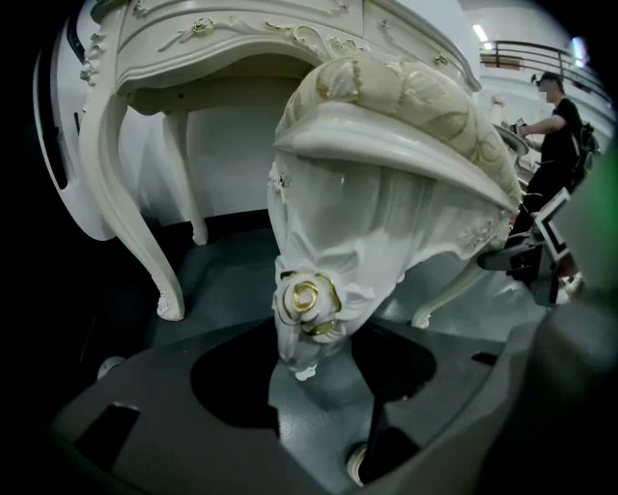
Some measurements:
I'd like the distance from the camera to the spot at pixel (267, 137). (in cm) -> Somewhere near 40.4cm.
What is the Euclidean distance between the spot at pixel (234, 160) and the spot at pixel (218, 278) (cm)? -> approx 40.6cm
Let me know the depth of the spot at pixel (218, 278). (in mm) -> I'd say 426mm.
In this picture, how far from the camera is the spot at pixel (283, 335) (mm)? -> It's about 68mm away.
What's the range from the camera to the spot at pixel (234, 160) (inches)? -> I'd estimate 16.7in.
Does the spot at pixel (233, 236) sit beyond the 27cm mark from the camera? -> Yes
